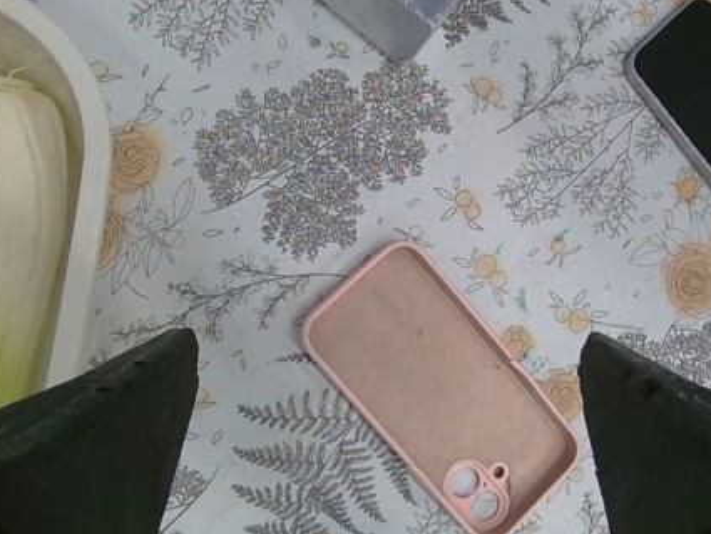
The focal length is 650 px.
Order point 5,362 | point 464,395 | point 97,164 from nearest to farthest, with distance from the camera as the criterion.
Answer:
1. point 97,164
2. point 5,362
3. point 464,395

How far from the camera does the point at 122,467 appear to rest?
111 mm

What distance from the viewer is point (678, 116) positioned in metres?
0.354

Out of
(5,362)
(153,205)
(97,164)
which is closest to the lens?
(97,164)

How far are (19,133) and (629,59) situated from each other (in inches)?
11.99

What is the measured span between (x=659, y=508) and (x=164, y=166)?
0.871ft

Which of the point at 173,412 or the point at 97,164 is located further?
the point at 97,164

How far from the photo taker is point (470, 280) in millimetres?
337

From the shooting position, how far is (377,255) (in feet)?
1.059

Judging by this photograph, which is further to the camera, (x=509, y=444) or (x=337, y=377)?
(x=509, y=444)

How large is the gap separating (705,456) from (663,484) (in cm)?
1.6

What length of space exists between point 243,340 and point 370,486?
0.096 m

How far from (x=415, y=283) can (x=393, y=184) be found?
51 millimetres

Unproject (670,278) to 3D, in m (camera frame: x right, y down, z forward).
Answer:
(0.178, 0.007, 0.359)

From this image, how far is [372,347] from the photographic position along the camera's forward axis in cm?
32.4

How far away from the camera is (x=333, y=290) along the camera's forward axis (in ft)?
1.063

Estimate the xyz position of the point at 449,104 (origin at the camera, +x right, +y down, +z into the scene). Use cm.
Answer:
(4.9, -8.5, 33.8)

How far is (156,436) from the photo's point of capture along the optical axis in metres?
0.127

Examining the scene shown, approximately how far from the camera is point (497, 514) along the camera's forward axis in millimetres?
334

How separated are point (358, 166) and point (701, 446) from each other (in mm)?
257

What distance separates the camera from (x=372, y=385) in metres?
0.323

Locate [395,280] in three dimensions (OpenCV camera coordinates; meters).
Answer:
(0.020, 0.007, 0.327)

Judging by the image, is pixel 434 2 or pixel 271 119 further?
pixel 271 119
